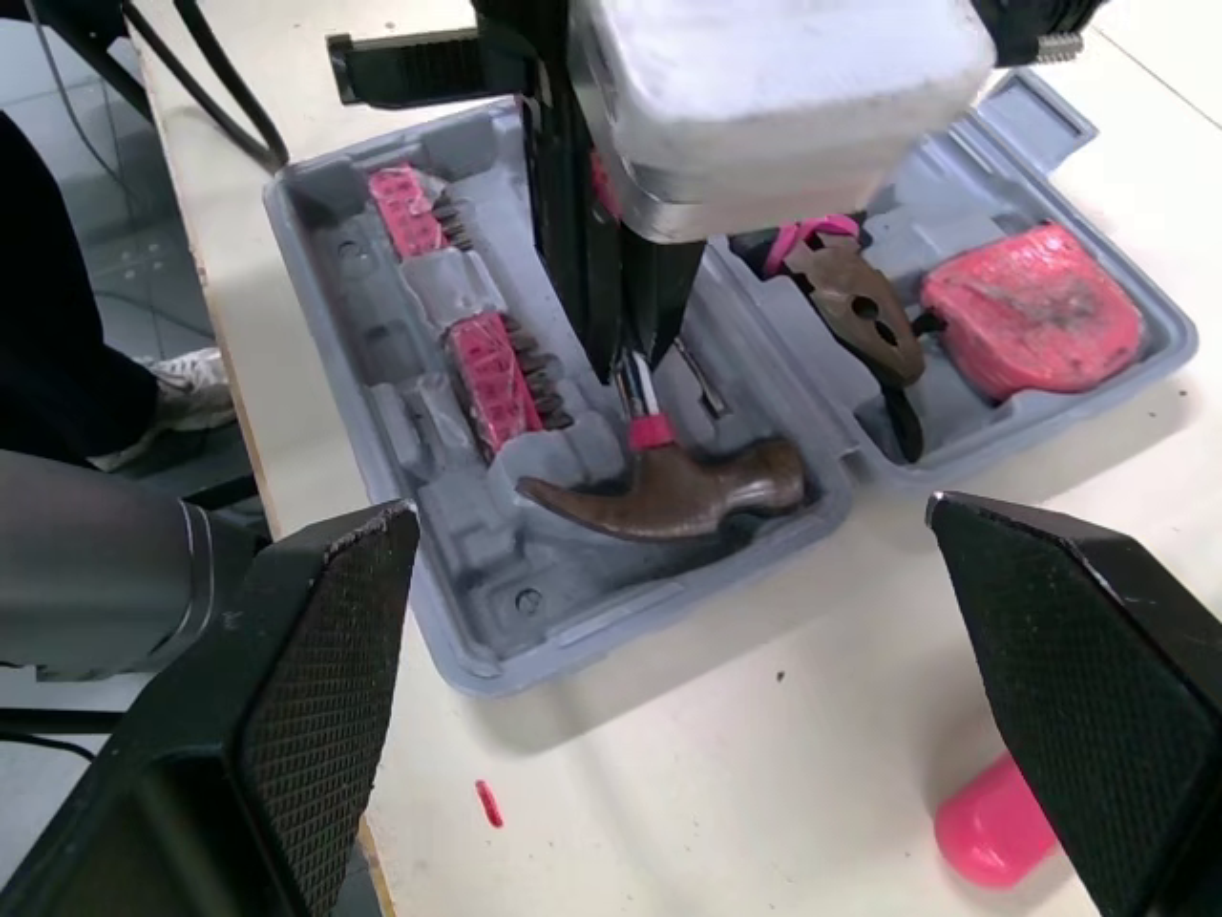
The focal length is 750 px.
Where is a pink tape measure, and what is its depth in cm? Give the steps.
Pixel: (1032, 308)
Opposite edges: (953, 359), (1110, 275)
Size in the image = √((1110 − 953)² + (359 − 275)²) = 178 px
True size ≈ 5.8 cm
Depth = focal length × true size ÷ size in the image = 750 × 5.8 ÷ 178 = 24.4 cm
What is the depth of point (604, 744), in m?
0.191
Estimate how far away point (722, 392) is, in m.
0.224
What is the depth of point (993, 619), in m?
0.087
